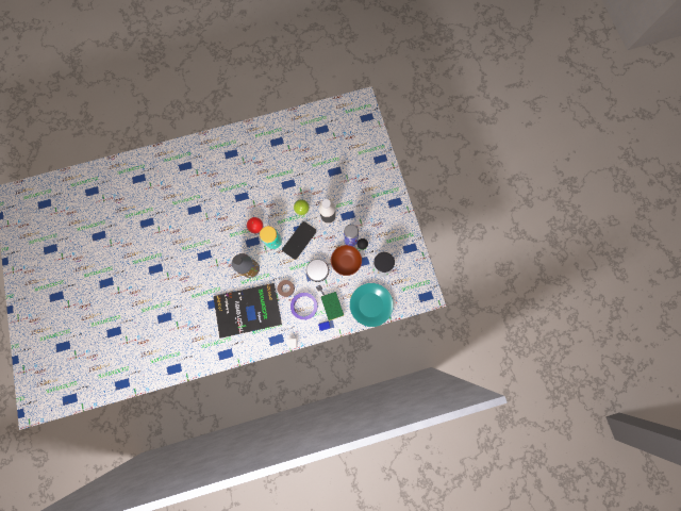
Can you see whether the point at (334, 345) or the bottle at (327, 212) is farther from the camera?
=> The point at (334, 345)
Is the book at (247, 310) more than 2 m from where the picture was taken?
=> No
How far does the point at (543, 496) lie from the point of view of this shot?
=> Around 1.95 m
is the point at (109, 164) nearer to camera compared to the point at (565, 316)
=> Yes
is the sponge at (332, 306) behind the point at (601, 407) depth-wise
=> No
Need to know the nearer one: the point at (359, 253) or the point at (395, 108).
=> The point at (359, 253)
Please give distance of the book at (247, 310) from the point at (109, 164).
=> Around 0.84 m
